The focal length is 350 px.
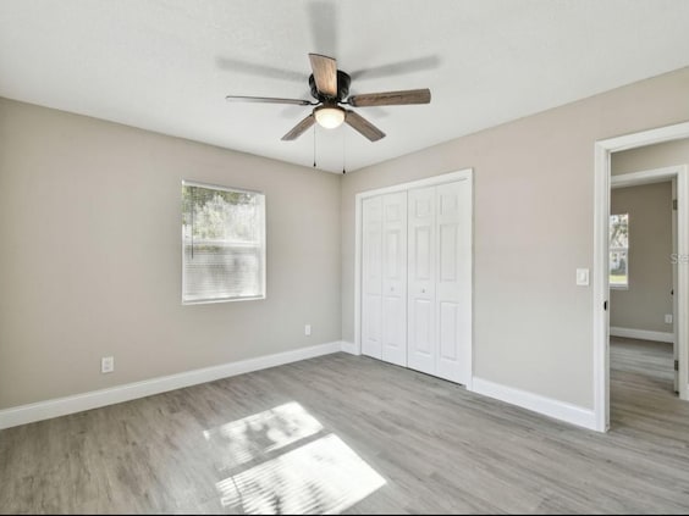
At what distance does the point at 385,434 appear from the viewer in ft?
8.41

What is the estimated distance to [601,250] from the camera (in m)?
2.68

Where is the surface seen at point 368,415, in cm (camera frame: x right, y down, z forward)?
(20, 131, 289)

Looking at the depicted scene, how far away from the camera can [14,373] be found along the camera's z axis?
267cm

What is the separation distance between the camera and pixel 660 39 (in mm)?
2062

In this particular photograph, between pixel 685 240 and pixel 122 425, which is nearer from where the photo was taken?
pixel 122 425

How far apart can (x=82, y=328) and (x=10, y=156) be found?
1.47 m

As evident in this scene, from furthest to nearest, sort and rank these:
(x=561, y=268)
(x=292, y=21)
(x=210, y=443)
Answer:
(x=561, y=268) > (x=210, y=443) > (x=292, y=21)

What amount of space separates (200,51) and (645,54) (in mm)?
2787

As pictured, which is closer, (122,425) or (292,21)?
(292,21)

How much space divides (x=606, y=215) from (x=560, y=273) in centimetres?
55

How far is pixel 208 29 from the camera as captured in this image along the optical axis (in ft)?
6.42

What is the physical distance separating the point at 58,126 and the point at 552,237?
425 centimetres

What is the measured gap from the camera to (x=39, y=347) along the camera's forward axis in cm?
277

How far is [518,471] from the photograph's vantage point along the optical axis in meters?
2.12

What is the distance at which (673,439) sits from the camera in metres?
2.51

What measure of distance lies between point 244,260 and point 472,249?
2.49 metres

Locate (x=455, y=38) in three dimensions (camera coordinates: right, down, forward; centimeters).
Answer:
(65, -129, 204)

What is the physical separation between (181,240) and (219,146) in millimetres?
1124

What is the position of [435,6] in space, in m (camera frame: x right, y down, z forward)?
(0.47, -1.30, 1.79)

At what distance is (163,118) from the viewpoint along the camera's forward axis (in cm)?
308

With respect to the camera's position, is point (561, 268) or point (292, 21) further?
point (561, 268)

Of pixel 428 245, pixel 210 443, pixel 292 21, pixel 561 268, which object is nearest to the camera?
pixel 292 21
